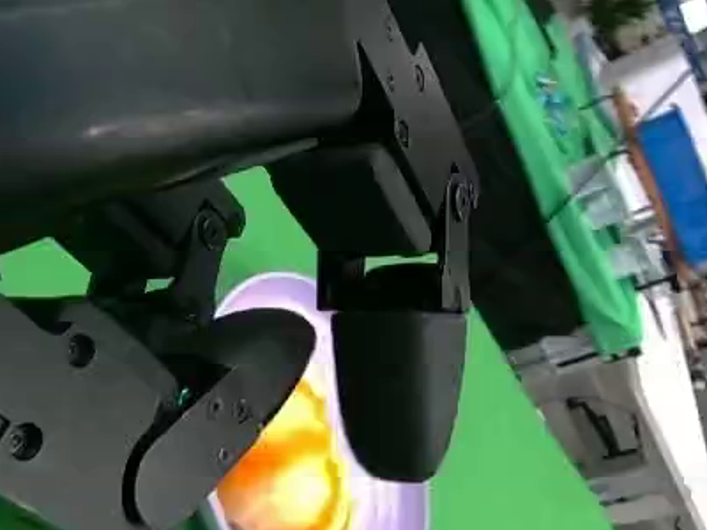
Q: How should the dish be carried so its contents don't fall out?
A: Hold the rim and keep it level.
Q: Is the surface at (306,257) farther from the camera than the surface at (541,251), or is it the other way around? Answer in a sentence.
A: The surface at (541,251) is the more distant one.
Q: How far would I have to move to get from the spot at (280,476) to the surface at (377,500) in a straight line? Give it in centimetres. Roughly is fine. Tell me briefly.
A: approx 14 cm
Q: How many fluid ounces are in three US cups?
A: Three US cups hold 24 US fluid ounces.
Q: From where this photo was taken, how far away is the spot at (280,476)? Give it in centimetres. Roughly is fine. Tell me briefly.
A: About 30 cm.
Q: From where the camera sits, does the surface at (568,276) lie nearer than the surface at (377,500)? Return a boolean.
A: False
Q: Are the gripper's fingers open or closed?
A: The fingers are at least partly open, with a gap between their tips.
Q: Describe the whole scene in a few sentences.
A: Dark mechanical fingers fill much of the view above a bright green surface. Below them is a pale pinkish-purple dish holding something orange and yellow. The background on the right is blurry and cluttered, with another green-covered surface and a blue panel.
